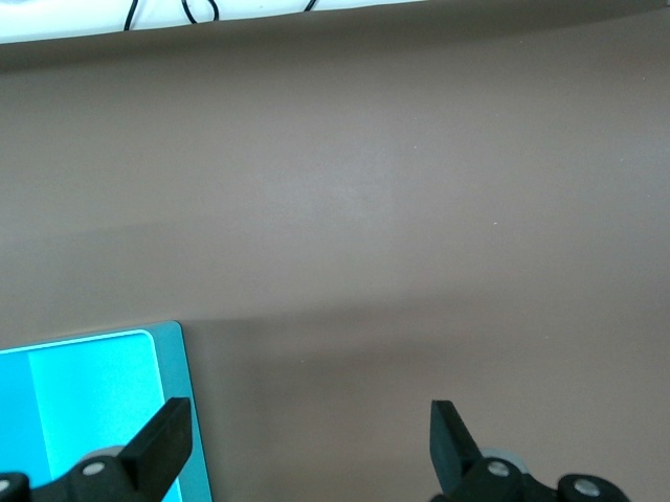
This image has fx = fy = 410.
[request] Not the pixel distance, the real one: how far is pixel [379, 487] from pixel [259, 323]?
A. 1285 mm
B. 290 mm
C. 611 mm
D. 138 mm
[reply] B
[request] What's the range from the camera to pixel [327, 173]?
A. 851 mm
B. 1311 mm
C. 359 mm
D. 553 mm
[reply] D
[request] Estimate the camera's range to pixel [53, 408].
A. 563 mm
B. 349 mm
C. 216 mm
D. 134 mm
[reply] A
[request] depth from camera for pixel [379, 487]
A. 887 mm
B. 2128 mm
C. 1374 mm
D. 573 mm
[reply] D
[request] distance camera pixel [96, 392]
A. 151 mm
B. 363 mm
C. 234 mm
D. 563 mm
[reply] D
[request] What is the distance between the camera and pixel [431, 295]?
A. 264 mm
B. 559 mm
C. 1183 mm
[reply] B
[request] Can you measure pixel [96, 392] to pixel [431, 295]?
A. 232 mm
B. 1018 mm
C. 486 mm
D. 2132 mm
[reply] C
